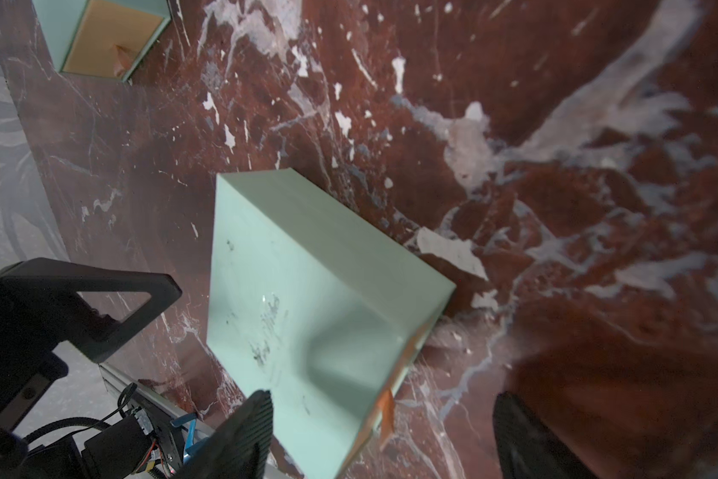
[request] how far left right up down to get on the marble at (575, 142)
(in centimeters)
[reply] 5.0 to the right, then 7.5 up
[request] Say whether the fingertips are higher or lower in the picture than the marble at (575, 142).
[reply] lower
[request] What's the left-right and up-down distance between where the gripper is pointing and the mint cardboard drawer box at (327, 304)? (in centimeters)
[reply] 1.7 to the left, then 3.2 up
